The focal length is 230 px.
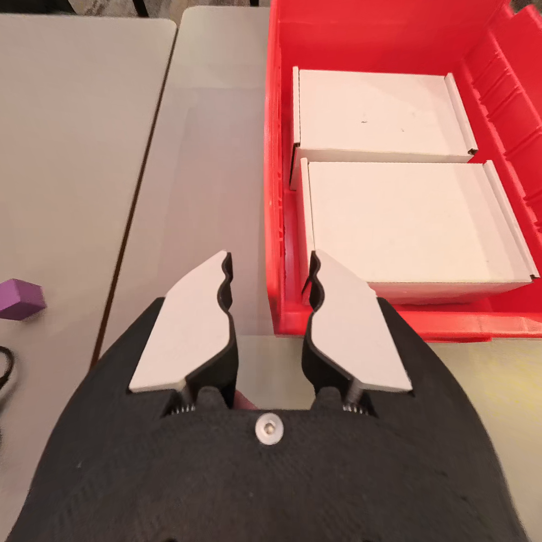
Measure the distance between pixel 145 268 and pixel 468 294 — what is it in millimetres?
279

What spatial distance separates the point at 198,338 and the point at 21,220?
11.92 inches

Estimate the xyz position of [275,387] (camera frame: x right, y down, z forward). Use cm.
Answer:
(0.4, 9.3, 18.3)

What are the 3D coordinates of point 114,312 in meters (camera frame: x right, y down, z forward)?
(-0.141, 0.037, 0.204)

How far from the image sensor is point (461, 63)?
238 mm

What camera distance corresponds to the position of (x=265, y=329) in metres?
0.20

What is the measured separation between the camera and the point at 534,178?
0.18 meters

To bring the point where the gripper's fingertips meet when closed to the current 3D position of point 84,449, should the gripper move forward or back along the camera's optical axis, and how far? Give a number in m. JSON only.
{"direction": "back", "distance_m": 0.093}

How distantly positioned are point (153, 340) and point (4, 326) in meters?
0.24

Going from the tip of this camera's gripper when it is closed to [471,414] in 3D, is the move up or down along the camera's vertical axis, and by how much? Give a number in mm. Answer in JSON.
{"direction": "down", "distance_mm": 45}

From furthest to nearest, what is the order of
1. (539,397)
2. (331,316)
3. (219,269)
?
(539,397) > (219,269) > (331,316)

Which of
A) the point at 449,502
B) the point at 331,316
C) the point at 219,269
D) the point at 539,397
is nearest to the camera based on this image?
the point at 449,502

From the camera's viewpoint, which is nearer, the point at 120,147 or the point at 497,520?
the point at 497,520

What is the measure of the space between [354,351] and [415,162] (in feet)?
0.63

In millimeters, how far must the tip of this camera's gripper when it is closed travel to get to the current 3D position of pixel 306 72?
207

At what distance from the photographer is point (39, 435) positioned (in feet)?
0.57

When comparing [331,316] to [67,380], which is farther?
[67,380]

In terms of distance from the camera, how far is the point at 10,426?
17.8 cm

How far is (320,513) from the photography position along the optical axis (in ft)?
0.13

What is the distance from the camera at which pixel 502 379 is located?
0.606ft

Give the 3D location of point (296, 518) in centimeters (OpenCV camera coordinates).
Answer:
(0.4, 4.1, 3.8)

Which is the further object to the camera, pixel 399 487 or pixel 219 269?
pixel 219 269

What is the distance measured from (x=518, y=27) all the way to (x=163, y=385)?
357mm

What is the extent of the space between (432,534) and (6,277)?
33.8 cm

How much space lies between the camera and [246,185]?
25.2 centimetres

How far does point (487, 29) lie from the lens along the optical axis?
0.705 ft

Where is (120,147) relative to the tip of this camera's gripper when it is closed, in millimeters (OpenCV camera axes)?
(-181, -138, 131)
